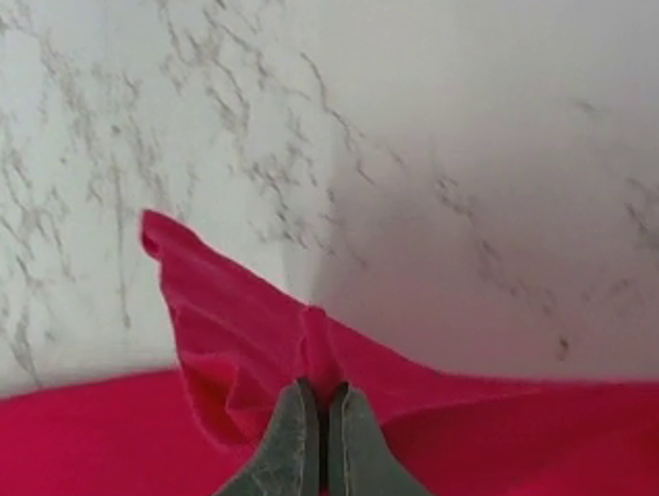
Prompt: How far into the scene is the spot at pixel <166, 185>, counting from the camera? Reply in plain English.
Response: Estimated at 38.2 cm.

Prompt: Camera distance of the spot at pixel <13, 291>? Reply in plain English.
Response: The camera is 42.5 cm from the spot at pixel <13, 291>.

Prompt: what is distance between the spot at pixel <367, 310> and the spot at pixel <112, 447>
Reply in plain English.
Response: Close to 13.9 cm.

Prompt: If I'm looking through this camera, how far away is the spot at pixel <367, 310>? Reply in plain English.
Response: Looks like 32.4 cm.

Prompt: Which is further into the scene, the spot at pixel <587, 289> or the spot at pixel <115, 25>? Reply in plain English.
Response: The more distant is the spot at pixel <115, 25>.

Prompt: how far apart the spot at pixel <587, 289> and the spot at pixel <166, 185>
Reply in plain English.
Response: Approximately 19.8 cm.

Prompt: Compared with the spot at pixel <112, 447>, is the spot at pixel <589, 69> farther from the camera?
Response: no

